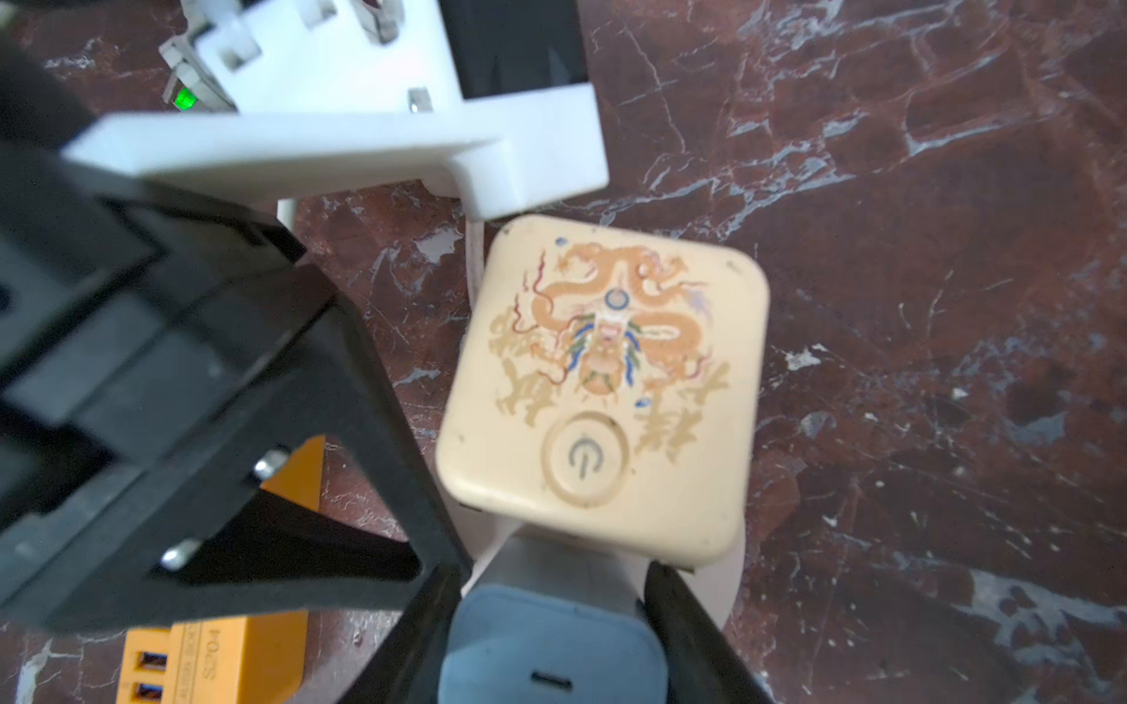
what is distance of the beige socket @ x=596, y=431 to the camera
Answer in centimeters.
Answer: 7.5
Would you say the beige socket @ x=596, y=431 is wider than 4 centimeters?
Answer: yes
